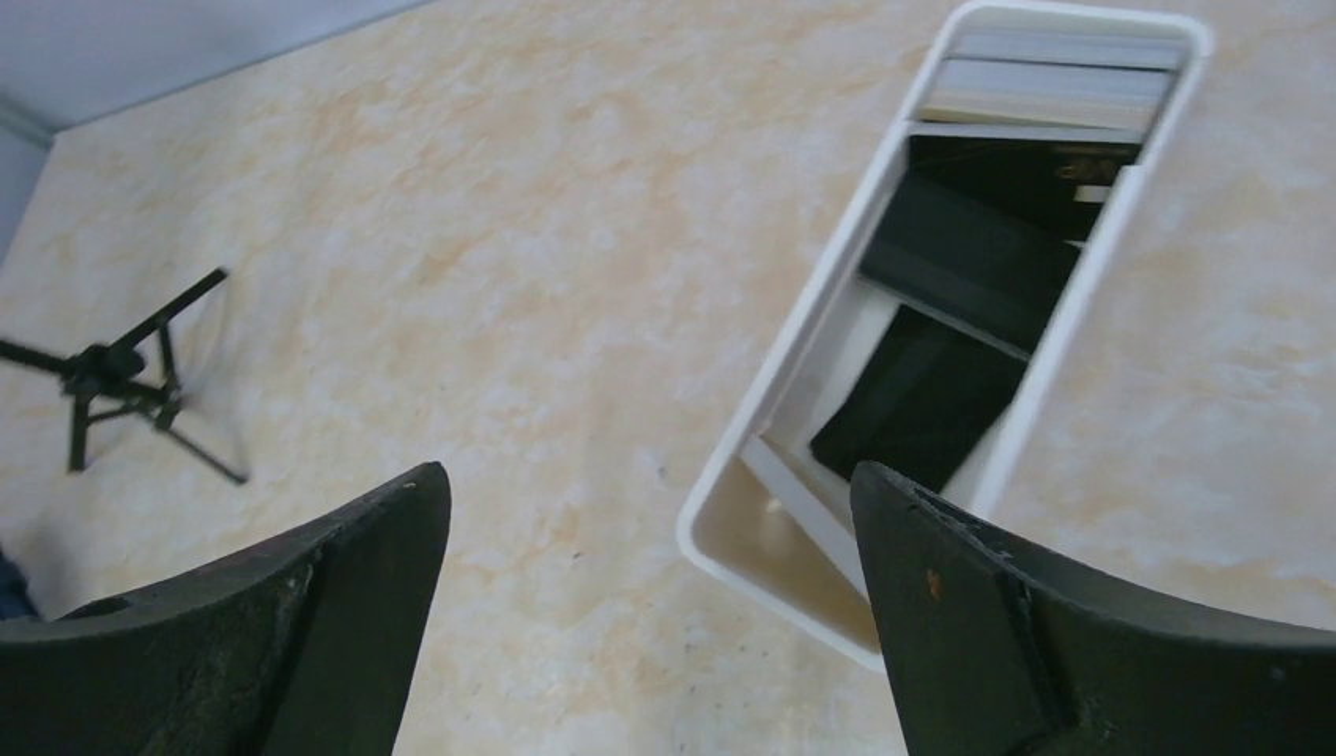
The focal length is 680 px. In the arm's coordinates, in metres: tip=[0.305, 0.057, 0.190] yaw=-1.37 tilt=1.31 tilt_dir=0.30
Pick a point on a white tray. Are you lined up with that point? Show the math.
White tray: at (763, 523)
Where the gripper would land if it went straight down: (775, 563)
Offset right in the picture ~ -0.004 m
Offset up in the picture ~ 0.015 m
Picture right, in the arm's axes = (cos(yaw), sin(yaw)) = (cos(-1.37), sin(-1.37)) = (0.199, -0.980)
Picture up, in the arm's axes = (-sin(yaw), cos(yaw)) = (0.980, 0.199)
Move = offset right * picture right + offset up * picture up = -0.004 * (0.199, -0.980) + 0.015 * (0.980, 0.199) = (0.014, 0.007) m
Target = tip + move = (0.305, 0.057) + (0.014, 0.007) = (0.319, 0.064) m
Length of the move = sqrt(0.014**2 + 0.007**2) = 0.016 m
Lined up (within 0.02 m)? 0.016 < 0.02, so yes
